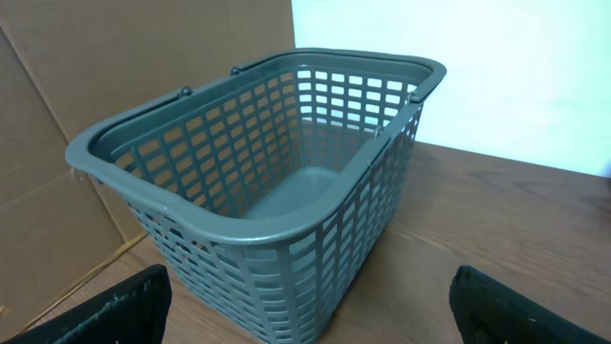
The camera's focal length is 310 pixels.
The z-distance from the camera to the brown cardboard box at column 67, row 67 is 41 centimetres.
